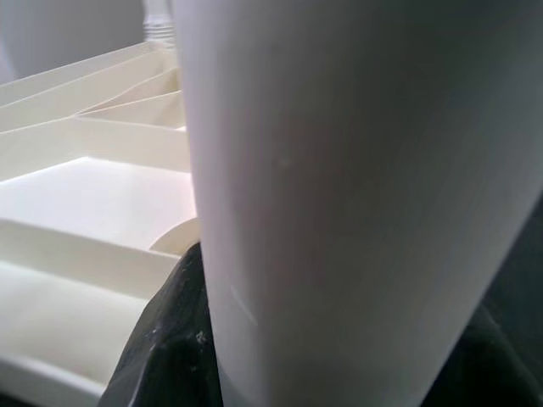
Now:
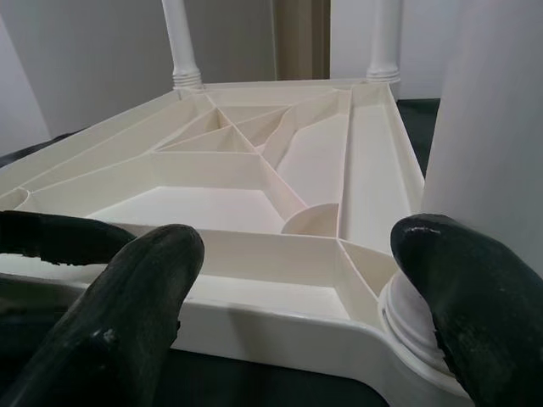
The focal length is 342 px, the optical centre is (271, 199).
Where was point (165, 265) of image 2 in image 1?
on the gripper
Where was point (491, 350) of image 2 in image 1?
on the gripper
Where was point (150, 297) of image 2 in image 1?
on the gripper
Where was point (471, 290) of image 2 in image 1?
on the gripper
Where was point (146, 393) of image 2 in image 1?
on the gripper
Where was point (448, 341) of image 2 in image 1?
on the gripper
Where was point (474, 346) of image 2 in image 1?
on the gripper
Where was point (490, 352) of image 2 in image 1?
on the gripper
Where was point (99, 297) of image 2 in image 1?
on the gripper
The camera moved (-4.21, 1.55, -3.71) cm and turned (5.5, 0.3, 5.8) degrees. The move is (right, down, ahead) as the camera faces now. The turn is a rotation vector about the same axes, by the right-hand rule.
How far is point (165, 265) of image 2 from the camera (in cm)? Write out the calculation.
Match in image 1: it moves with the camera, so can't triangulate
Depth ~ 7.5 cm
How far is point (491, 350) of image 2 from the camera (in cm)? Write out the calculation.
Match in image 1: it moves with the camera, so can't triangulate
Depth ~ 6.1 cm
